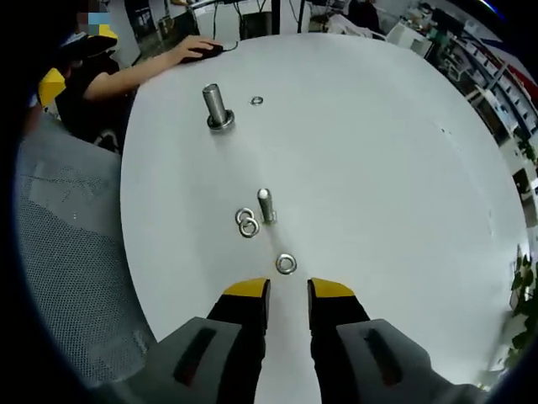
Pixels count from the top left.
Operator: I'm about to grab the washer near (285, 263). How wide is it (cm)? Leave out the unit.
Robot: 2.0
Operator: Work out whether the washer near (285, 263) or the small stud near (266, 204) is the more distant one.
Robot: washer
